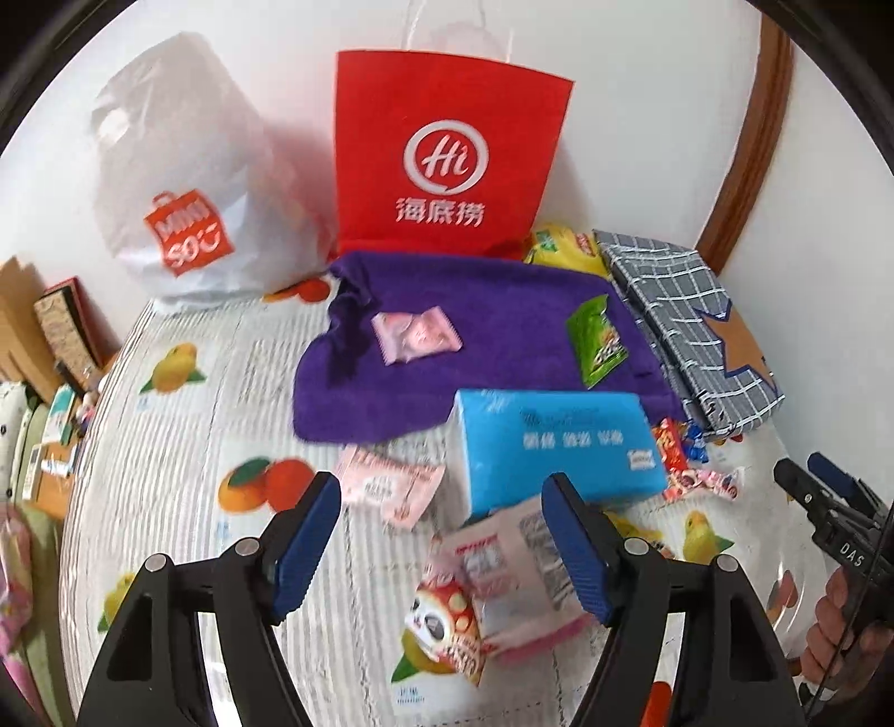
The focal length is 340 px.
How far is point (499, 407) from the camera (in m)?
0.226
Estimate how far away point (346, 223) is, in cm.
34.2
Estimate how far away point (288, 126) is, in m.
0.313
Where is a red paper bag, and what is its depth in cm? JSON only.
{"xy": [445, 145], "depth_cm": 28.1}
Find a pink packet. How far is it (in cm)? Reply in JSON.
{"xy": [402, 490], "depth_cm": 22.4}
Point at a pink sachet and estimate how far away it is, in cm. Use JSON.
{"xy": [408, 336], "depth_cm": 31.3}
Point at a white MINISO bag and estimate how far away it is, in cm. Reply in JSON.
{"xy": [196, 205], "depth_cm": 23.0}
